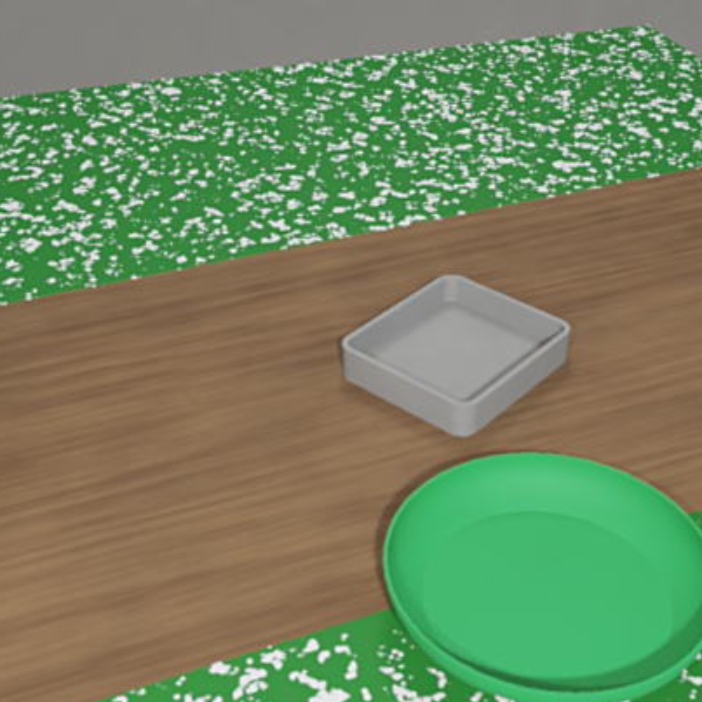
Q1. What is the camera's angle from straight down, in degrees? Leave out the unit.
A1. 55

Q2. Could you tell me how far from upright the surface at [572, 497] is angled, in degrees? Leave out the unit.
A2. 50

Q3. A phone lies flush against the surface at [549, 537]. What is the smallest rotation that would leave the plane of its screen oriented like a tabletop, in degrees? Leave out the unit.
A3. 0

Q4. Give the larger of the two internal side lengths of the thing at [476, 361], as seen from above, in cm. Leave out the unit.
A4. 8.6

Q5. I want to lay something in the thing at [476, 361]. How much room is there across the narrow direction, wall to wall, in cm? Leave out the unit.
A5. 7.4

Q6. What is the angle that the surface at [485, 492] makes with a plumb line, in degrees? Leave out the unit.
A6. 45

